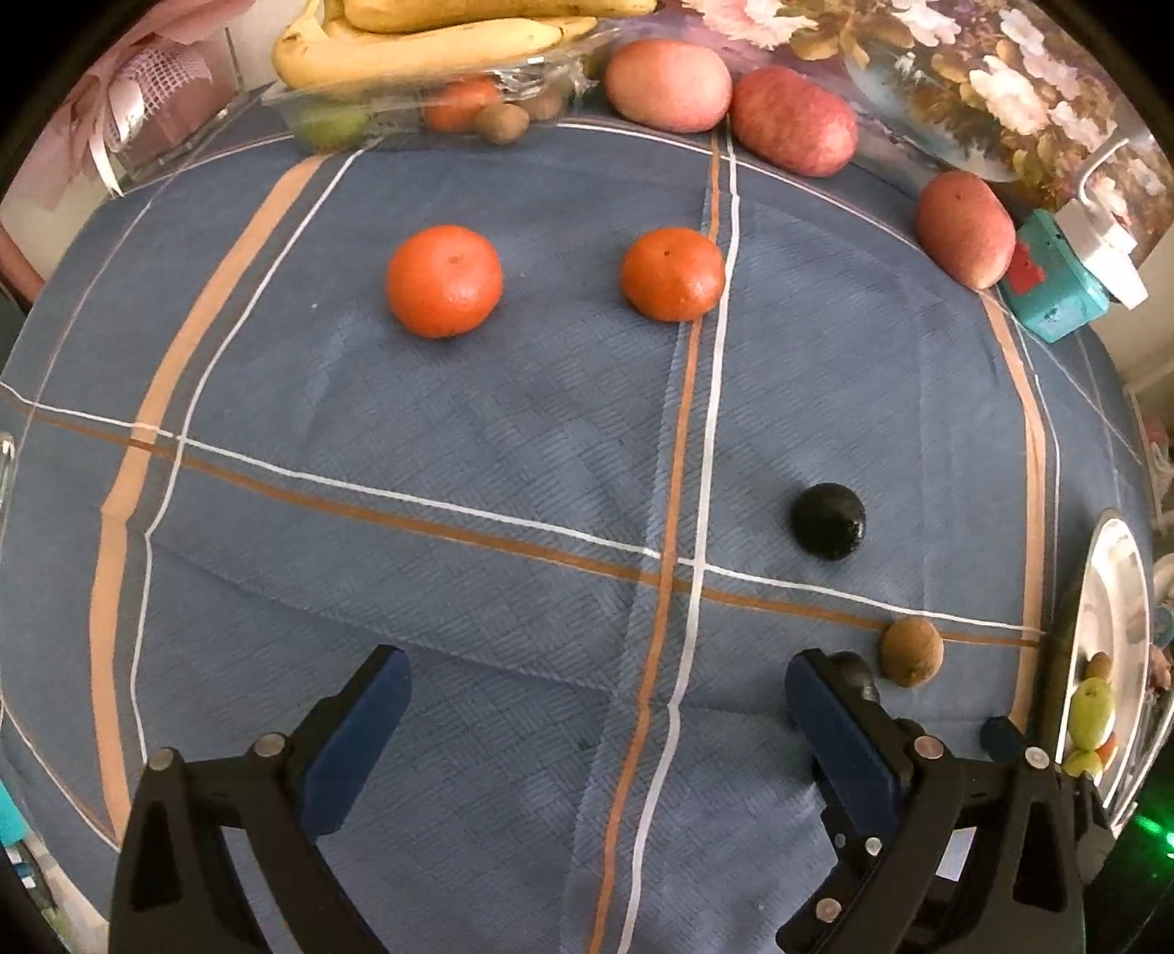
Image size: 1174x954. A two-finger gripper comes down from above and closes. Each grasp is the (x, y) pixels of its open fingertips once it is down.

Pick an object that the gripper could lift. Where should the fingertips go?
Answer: [[592, 260], [743, 318]]

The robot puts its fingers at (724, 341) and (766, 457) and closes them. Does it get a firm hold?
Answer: No

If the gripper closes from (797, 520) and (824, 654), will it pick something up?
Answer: No

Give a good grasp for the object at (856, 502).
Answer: [[806, 461], [834, 591]]

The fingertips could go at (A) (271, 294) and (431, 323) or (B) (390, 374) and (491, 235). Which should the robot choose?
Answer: B

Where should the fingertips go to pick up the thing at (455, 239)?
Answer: [[364, 325], [532, 274]]

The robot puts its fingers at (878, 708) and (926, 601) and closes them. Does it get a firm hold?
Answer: Yes

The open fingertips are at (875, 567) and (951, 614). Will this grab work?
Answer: No

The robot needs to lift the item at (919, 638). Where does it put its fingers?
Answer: [[874, 692], [932, 617]]

